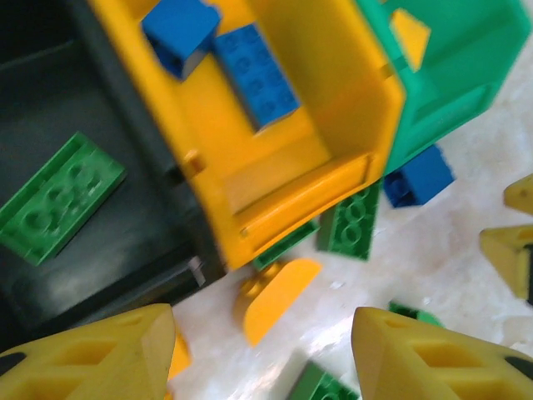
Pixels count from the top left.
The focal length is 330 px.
### If the arm picks up objects in order from the left of the image to the right, which does it grab first, the flat green brick at 56,198 or the curved orange brick at 276,300?
A) the flat green brick
B) the curved orange brick
A)

### Does nudging the curved orange brick at 276,300 on its right side, as the camera sees it, move it farther or closer, relative to the flat green brick at 56,198?
A) farther
B) closer
B)

### If you cut the picture in two and binned the half with the part of the black bin at 51,92, which half, left or right, did you bin?
A) left
B) right
A)

### If the photo were rotated 90 degrees clockwise, which would be further right: the curved orange brick at 276,300 or the flat green brick at 56,198?
A) the curved orange brick
B) the flat green brick
B)

